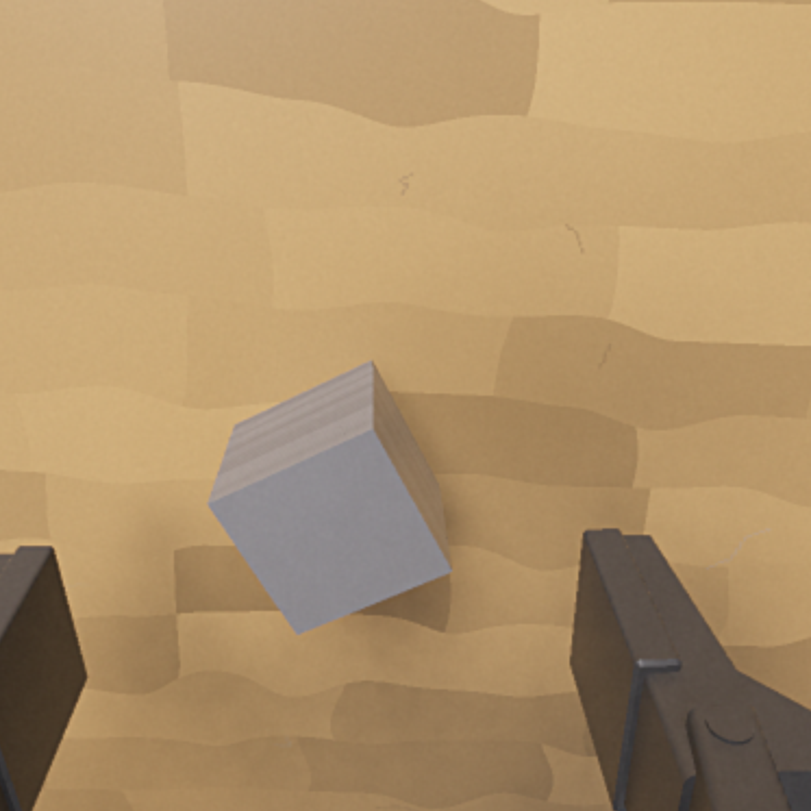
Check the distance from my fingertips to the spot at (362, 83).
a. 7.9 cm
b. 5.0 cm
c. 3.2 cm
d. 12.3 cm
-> a.
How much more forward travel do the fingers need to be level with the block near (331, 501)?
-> 0.8 cm
